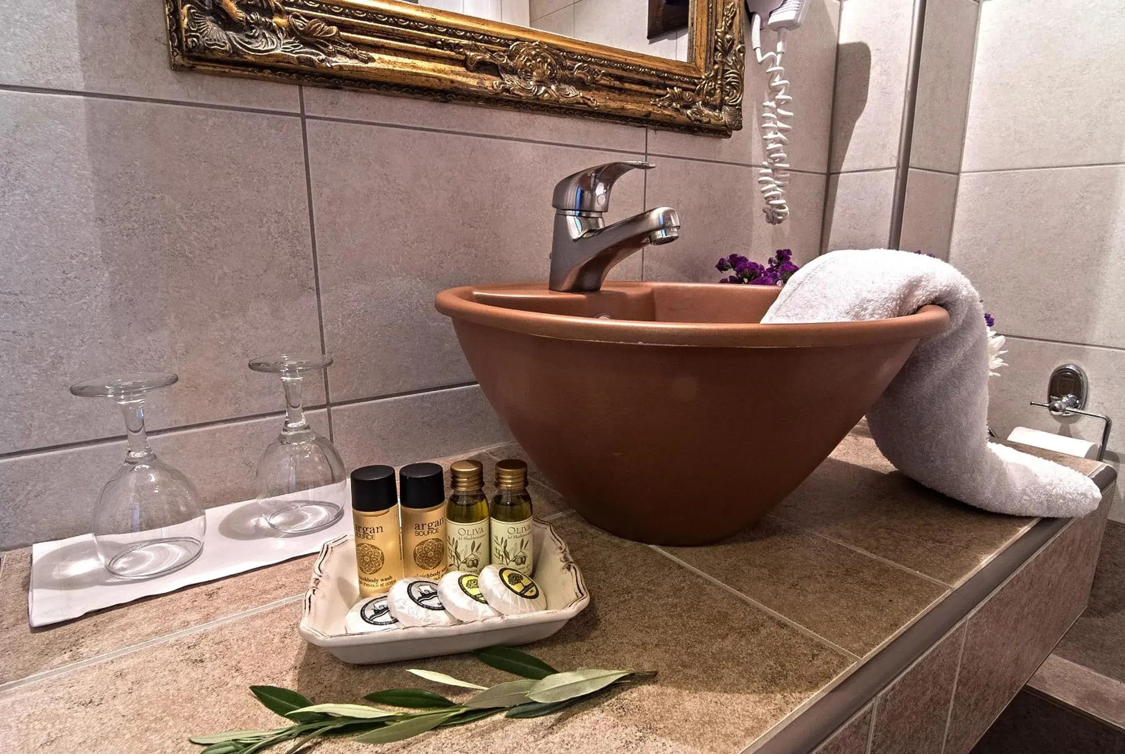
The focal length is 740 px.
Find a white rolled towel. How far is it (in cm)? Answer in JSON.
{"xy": [934, 383], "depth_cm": 53.5}
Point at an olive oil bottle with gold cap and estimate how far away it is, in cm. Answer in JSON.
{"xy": [512, 518], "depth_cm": 44.6}
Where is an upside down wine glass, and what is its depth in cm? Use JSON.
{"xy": [143, 493], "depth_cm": 47.4}
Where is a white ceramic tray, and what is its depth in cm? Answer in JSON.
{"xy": [434, 638], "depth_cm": 38.8}
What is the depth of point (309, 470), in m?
0.536
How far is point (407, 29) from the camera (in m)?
0.593
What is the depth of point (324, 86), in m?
0.572
